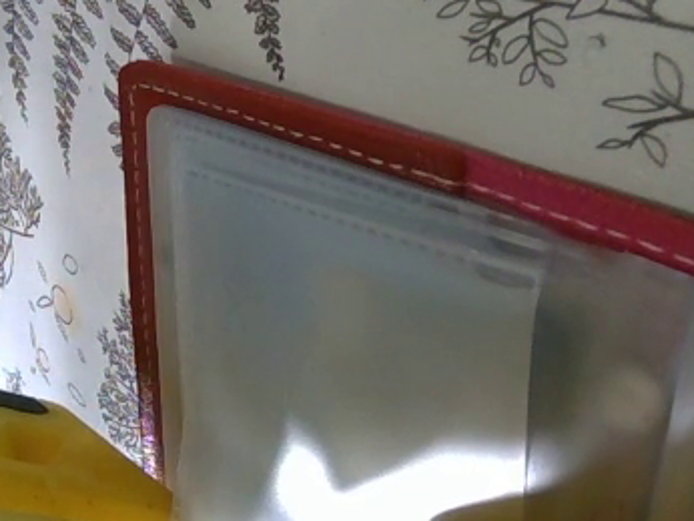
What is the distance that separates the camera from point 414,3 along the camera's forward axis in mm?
78

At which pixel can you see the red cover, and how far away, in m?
[307,137], 0.092 m

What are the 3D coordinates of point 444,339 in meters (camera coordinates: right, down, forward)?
(0.010, 0.008, 0.084)

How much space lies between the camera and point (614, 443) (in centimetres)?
7.4

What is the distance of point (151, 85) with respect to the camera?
0.112 metres

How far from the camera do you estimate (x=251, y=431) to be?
115 mm

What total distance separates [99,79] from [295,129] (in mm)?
51

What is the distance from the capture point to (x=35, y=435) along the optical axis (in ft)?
0.419

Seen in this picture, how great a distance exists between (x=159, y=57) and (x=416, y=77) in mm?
48

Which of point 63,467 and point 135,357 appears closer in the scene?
point 63,467

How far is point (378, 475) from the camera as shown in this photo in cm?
9.7

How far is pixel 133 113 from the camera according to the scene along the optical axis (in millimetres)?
118

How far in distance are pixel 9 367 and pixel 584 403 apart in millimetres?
175

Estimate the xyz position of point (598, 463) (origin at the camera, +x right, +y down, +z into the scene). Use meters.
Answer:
(0.024, 0.019, 0.075)

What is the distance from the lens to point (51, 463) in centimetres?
12.2

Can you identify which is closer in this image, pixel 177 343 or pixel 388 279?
pixel 388 279

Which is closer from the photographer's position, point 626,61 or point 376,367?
point 626,61
